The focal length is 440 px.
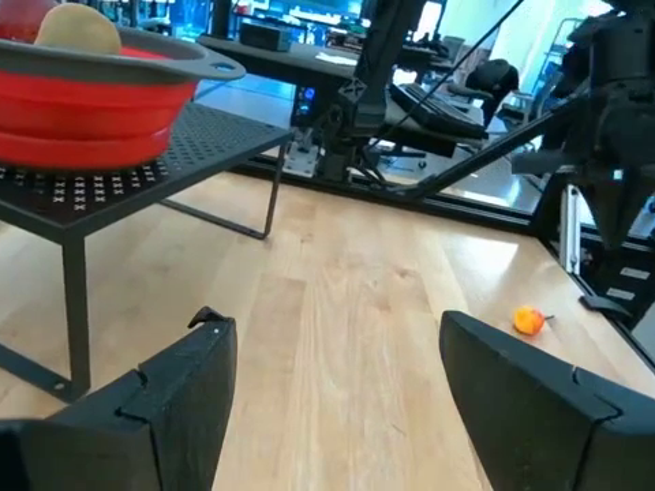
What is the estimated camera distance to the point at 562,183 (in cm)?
72.8

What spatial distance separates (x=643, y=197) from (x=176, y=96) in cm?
41.4

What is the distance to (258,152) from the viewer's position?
0.43 meters

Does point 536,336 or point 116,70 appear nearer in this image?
point 116,70

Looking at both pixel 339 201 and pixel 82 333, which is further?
pixel 339 201

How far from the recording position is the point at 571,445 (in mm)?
65

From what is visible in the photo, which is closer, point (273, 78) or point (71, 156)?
point (71, 156)

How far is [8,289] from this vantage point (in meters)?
0.36

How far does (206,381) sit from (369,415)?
0.936 ft

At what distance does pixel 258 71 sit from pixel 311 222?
0.70 metres

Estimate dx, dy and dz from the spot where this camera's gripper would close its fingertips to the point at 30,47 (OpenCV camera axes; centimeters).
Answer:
(-14.2, -11.4, 8.8)

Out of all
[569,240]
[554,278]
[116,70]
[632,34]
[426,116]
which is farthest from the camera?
[426,116]

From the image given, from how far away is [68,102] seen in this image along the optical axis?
0.23 metres

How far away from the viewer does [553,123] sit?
68.2 centimetres

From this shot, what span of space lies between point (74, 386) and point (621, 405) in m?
0.31

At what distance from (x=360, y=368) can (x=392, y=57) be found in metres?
0.47

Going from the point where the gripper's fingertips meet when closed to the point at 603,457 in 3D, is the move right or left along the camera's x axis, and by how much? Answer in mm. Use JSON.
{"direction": "right", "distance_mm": 33}

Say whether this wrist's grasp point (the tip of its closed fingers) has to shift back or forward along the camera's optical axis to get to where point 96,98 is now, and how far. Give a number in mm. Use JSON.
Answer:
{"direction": "forward", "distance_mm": 121}

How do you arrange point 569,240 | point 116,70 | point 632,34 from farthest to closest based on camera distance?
point 569,240
point 632,34
point 116,70

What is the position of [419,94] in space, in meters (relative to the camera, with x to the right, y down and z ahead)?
(0.254, -0.421, 1.256)

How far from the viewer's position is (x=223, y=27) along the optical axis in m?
1.22

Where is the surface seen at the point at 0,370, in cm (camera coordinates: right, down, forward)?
(-23.2, 8.9, 29.4)

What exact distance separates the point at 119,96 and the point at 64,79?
2.9cm

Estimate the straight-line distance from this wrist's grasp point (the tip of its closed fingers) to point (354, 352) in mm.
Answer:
301

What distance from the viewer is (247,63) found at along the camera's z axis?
3.788ft

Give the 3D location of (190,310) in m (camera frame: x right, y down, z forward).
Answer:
(-0.127, 0.060, 0.400)

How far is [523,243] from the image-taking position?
2.402 ft
